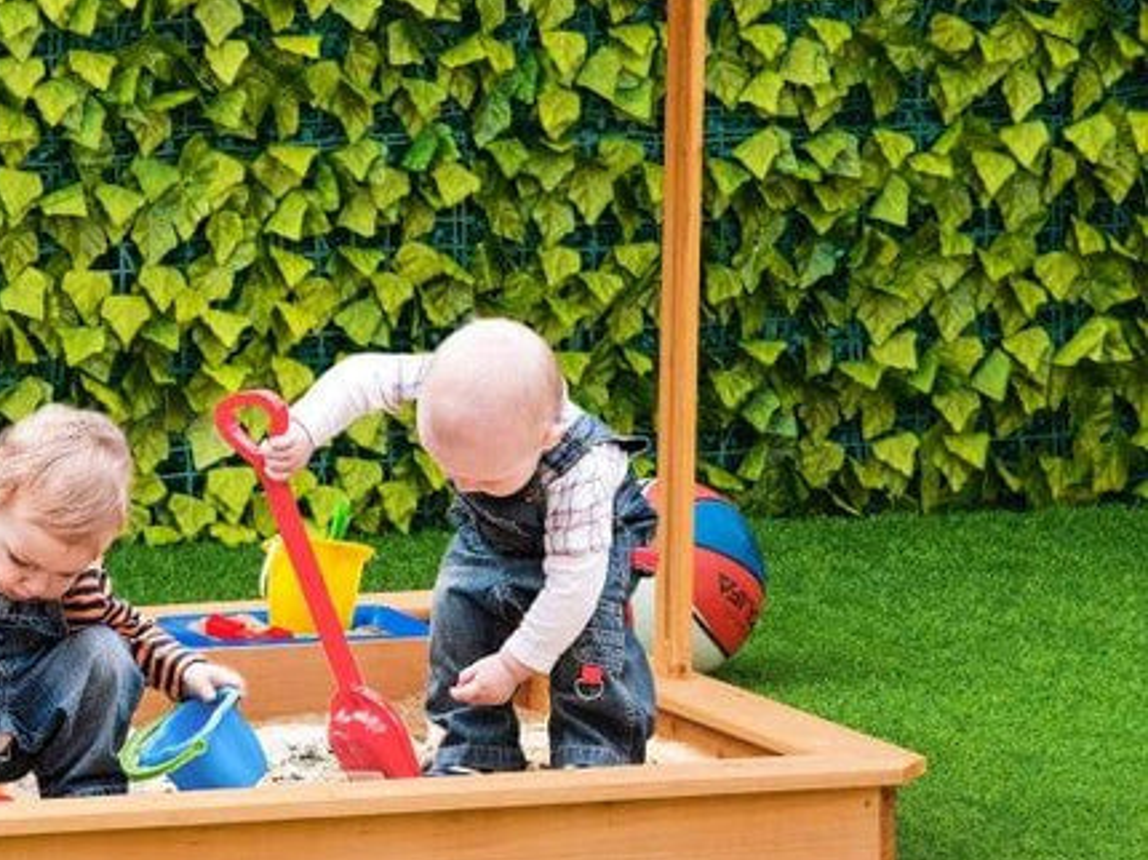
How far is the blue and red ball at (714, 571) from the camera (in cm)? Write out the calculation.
Edges: (706, 487), (706, 675)
True size ≈ 28.7 cm
Size in pixels = 675 − 487 = 188 px
Focal length ≈ 7430 px
Depth = focal length × true size ÷ size in pixels = 7430 × 28.7 ÷ 188 = 1134.3 cm
